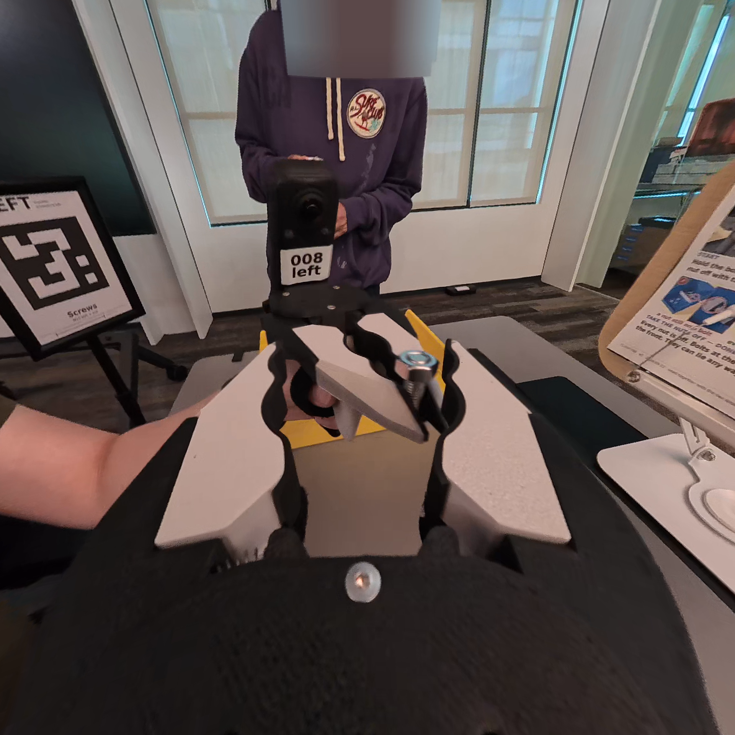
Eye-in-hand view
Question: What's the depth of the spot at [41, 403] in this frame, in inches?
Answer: 70 inches

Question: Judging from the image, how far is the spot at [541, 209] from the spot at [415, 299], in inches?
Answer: 58 inches

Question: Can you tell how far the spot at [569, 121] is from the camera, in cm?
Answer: 262 centimeters

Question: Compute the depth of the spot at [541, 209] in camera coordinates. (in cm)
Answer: 294 centimeters

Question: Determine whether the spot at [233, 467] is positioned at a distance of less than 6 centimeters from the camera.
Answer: No

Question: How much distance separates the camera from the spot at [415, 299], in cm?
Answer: 298 centimeters

